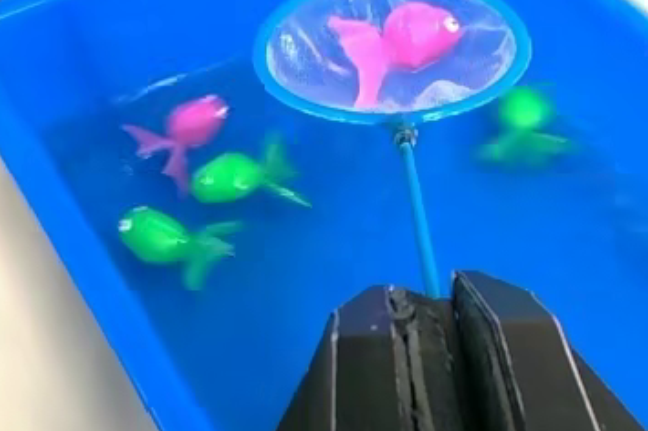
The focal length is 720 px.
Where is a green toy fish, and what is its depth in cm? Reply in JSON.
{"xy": [524, 110], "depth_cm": 26.3}
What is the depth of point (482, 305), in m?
0.076
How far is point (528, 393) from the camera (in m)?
0.064
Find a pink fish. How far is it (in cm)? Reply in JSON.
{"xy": [420, 31], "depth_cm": 19.8}
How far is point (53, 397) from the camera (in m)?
0.225
